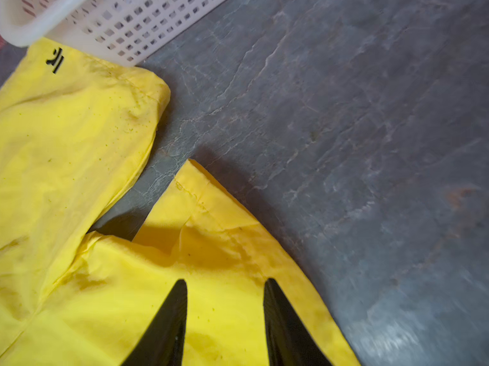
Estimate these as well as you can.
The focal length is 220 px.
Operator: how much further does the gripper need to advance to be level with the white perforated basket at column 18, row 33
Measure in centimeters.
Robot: 12.1 cm more.
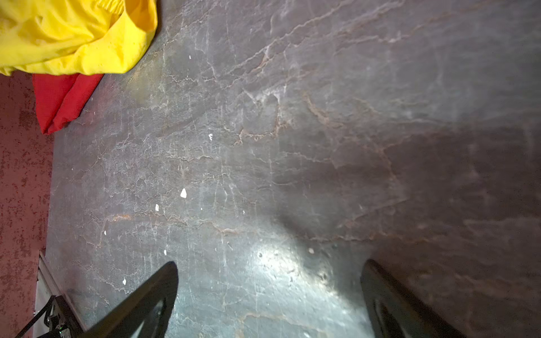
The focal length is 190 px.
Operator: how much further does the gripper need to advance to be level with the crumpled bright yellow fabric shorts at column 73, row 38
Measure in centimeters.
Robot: 23.5 cm more.
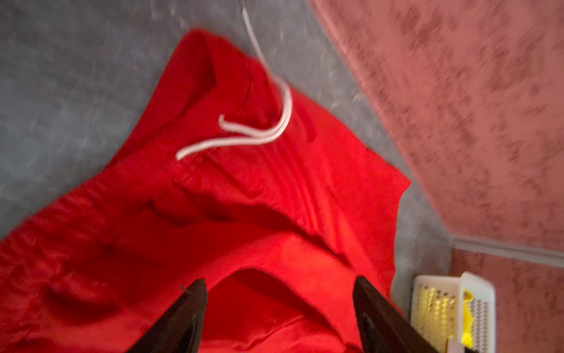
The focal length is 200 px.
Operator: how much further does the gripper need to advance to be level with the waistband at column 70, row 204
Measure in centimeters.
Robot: 6.1 cm more.
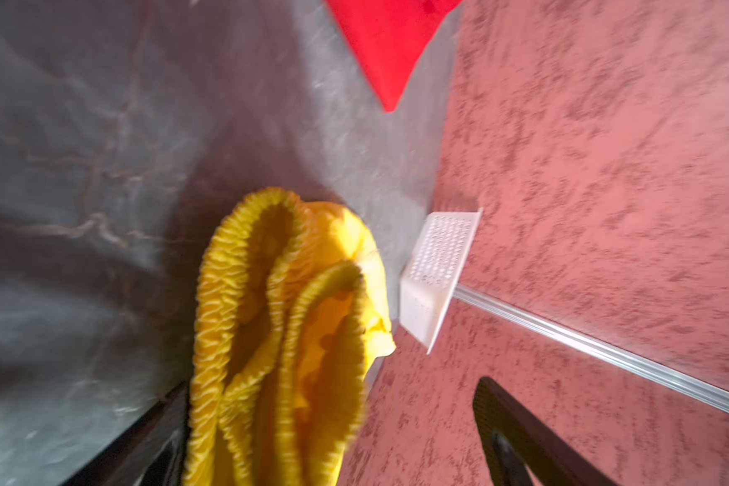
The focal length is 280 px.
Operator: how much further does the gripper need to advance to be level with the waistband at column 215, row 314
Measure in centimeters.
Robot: 1.2 cm more.
